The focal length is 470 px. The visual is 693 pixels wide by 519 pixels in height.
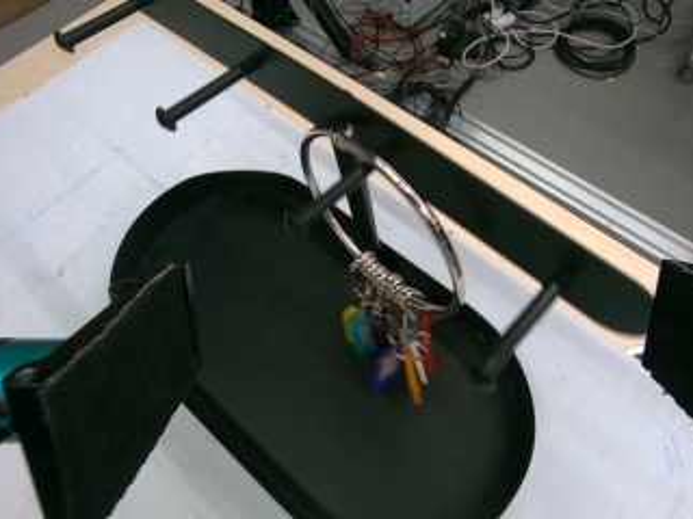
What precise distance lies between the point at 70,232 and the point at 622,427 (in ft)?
1.345

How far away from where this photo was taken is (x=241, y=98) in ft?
1.371

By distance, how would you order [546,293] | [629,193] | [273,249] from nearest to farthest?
[546,293] → [273,249] → [629,193]

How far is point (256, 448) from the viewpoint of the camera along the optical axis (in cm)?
28.4

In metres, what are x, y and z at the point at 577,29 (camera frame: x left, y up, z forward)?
(-0.651, 0.651, 1.287)

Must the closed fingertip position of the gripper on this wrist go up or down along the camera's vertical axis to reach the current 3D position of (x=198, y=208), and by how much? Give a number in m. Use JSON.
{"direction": "up", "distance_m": 0.045}

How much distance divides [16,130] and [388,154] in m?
0.423

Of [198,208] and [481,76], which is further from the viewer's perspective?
[481,76]

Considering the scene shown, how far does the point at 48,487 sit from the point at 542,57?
4.868 feet

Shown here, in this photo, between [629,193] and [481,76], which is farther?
[481,76]

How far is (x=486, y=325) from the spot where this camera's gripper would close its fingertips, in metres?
0.186

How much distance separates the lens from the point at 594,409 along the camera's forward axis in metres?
0.278

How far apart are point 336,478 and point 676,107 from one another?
1.346 m

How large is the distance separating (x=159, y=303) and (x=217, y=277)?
269 mm

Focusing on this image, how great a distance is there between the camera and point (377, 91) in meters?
1.253

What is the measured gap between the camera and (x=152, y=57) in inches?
17.99

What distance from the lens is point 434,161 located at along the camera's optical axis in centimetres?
13.7

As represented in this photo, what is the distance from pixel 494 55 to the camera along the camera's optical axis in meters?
1.287

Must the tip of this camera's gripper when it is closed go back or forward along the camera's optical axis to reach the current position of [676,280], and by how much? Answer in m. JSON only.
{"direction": "back", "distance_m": 0.030}

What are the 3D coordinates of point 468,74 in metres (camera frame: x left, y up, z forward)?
(-0.335, 0.505, 1.265)

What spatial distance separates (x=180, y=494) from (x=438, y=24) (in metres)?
1.397

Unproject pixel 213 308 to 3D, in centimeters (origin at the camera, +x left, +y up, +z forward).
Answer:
(9.2, -3.4, 33.1)

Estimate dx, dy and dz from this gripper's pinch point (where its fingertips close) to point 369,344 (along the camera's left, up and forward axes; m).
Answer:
(0.000, -0.045, 0.172)

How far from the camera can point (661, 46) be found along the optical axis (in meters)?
1.260

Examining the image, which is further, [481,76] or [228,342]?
[481,76]

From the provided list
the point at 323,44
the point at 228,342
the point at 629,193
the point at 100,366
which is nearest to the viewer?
the point at 100,366

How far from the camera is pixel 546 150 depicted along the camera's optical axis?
114.9cm
